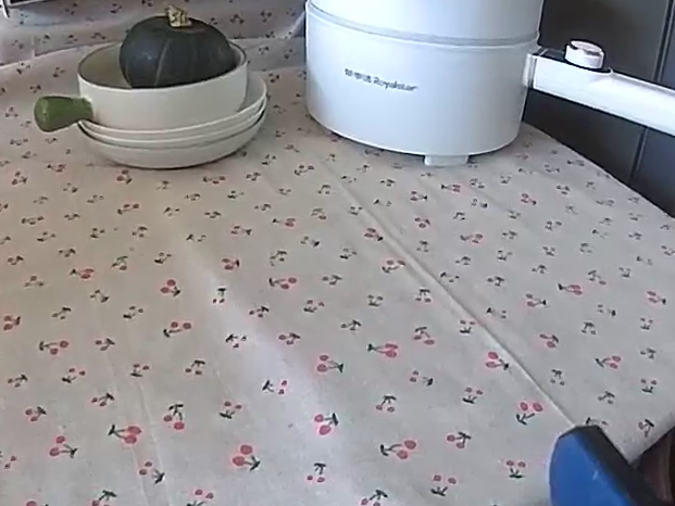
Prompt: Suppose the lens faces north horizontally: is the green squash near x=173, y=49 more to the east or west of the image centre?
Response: West

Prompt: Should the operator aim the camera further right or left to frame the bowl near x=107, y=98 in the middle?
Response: Left

